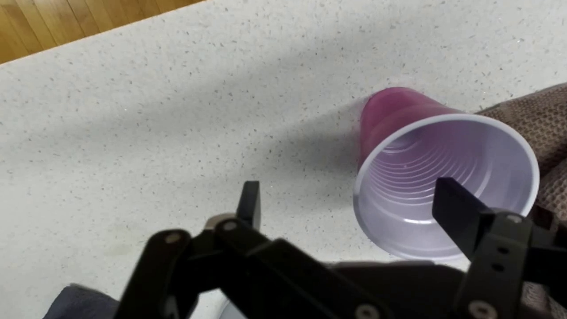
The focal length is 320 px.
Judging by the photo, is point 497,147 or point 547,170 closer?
point 497,147

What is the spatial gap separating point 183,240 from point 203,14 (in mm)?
202

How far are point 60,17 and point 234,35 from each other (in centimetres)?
116.0

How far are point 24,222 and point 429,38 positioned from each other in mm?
450

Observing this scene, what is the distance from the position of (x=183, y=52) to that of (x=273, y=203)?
0.162 metres

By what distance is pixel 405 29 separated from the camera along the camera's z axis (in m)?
0.244

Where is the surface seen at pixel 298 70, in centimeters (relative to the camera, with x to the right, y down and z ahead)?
(1.0, -7.0, 26.4)

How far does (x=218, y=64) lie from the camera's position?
26.7 centimetres

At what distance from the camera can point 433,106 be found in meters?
0.183

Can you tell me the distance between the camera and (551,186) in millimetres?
243

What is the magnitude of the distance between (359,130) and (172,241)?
210 millimetres

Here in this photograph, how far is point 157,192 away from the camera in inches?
13.00

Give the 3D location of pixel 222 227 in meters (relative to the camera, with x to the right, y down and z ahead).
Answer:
(-0.022, 0.025, 0.112)

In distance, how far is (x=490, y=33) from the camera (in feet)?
0.789

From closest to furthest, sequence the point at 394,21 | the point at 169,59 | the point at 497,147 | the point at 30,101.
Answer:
the point at 497,147
the point at 394,21
the point at 169,59
the point at 30,101

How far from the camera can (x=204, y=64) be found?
10.53 inches

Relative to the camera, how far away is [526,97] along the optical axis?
25.3 cm

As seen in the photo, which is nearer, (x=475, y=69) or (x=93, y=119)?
(x=475, y=69)

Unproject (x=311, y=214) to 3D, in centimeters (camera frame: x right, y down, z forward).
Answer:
(2.5, 6.0, 32.7)

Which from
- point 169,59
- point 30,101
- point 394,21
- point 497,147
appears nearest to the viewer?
point 497,147

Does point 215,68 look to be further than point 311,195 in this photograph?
No

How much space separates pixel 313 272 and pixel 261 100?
0.695 feet

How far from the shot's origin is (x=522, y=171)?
0.551 feet
